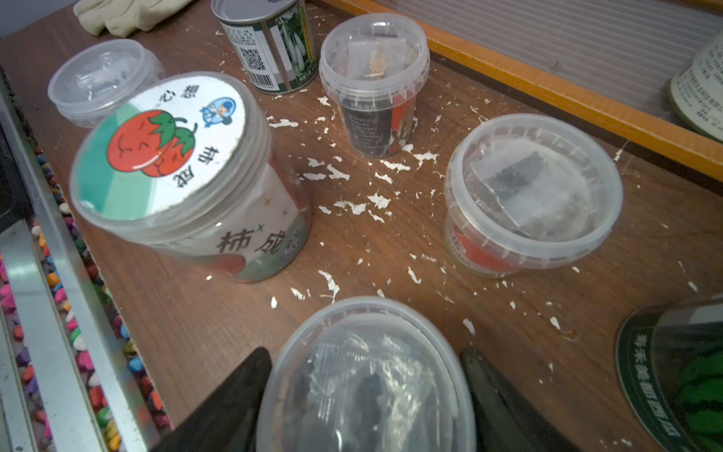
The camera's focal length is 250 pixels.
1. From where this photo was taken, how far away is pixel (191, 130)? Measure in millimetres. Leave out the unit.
111
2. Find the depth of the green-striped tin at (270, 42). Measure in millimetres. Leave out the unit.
206
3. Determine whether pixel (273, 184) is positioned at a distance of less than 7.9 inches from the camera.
yes
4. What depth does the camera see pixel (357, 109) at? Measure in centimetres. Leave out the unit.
15.3
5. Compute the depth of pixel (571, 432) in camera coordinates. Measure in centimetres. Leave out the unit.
12.4
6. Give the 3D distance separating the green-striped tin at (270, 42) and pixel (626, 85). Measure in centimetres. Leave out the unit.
29.1
